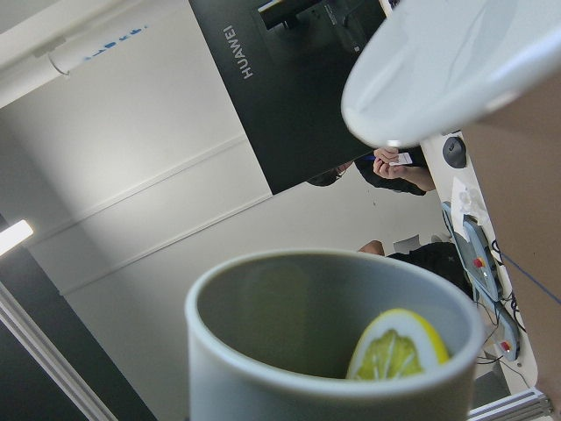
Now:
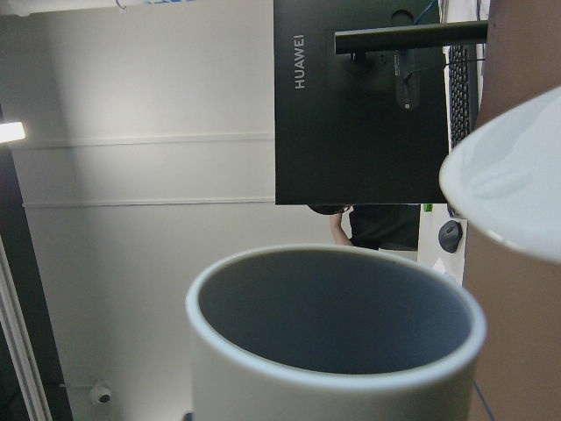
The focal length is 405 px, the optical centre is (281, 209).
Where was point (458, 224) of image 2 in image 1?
[457, 138]
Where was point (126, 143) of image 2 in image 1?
[125, 197]
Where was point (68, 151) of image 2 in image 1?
[77, 227]
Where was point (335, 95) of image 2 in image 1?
[284, 68]
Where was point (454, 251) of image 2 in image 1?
[464, 165]
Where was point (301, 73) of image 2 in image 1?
[244, 61]
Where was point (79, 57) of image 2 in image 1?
[48, 138]
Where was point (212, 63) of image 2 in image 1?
[170, 90]
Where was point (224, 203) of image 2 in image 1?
[238, 213]
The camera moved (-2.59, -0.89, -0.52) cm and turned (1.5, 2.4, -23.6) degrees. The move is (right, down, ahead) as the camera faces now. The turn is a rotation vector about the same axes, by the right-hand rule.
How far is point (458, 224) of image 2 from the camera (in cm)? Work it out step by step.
Same point in image 1: (457, 138)
Lens distortion: small
Without the rotation = (457, 138) rotated by (-1.5, -2.4, 23.6) degrees = (449, 221)
Disparity in x = 449 - 458 = -9 px, too small to triangulate
Estimated depth ≈ 104.3 cm
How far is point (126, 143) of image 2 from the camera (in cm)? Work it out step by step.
Same point in image 1: (125, 197)
Lens distortion: small
Without the rotation = (125, 197) rotated by (-1.5, -2.4, 23.6) degrees = (122, 141)
Disparity in x = 122 - 126 = -4 px, too small to triangulate
Estimated depth ≈ 276.0 cm
